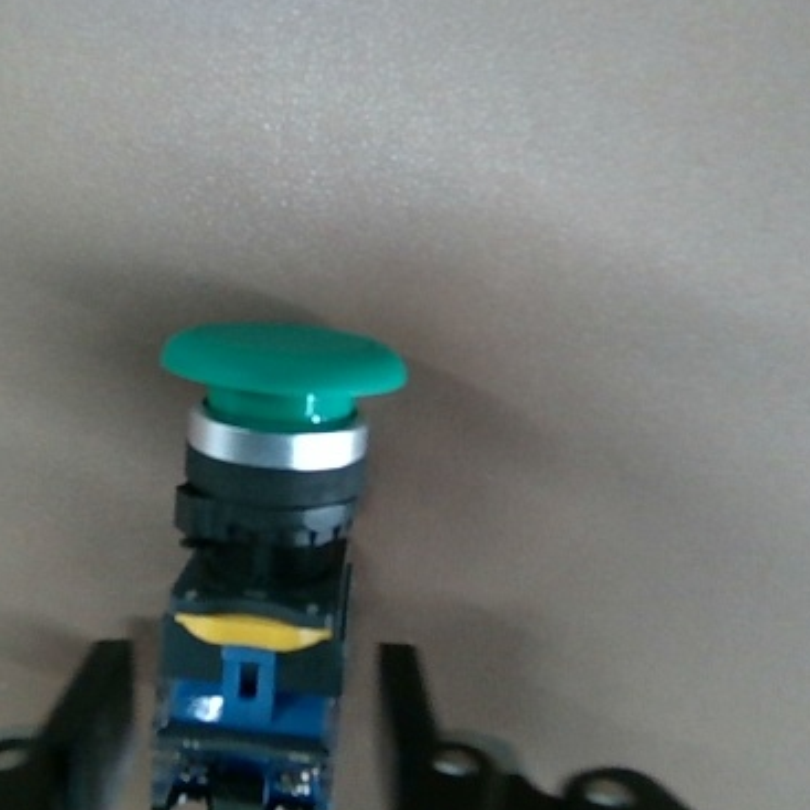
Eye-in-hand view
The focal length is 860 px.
(1) Where along the depth axis is the green cap, counting from the camera?
Solution: Approximately 0.122 m
(2) Give me a length estimate for the green cap.
Solution: Approximately 0.034 m
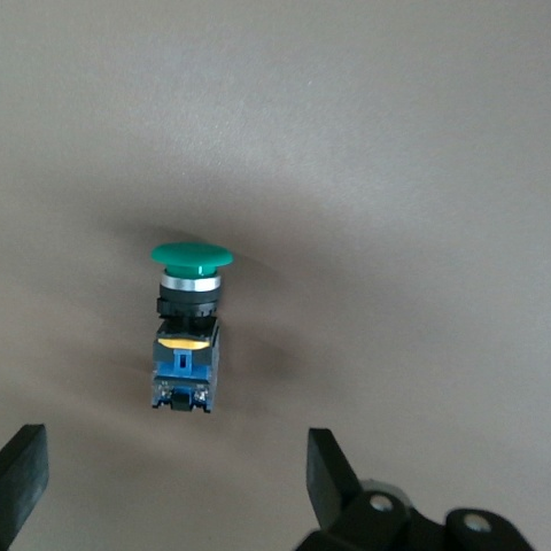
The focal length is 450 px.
(3) Where along the depth axis is the green cap, counting from the camera?
Solution: Approximately 0.199 m
